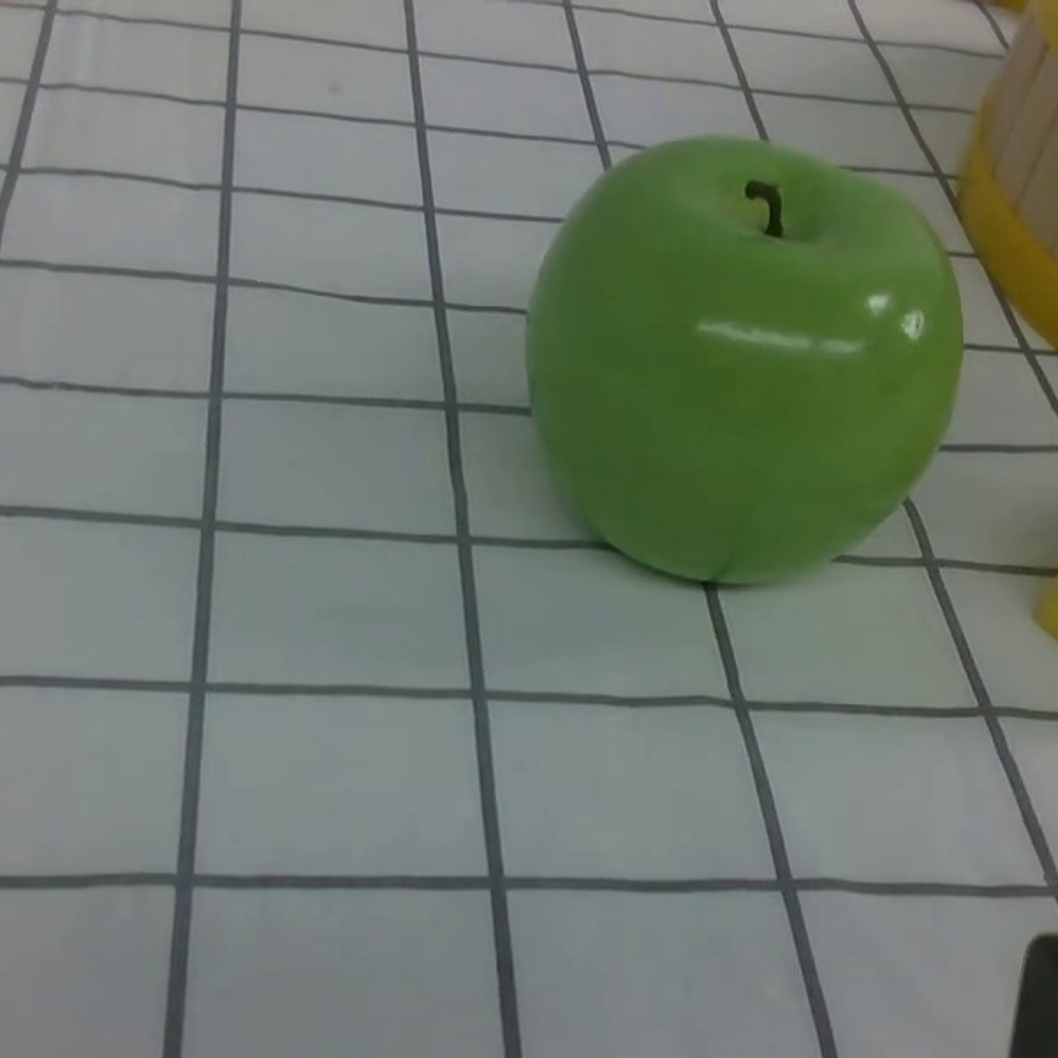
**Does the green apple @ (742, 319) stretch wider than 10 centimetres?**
No

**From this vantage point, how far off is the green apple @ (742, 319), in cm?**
Approx. 25.9 centimetres

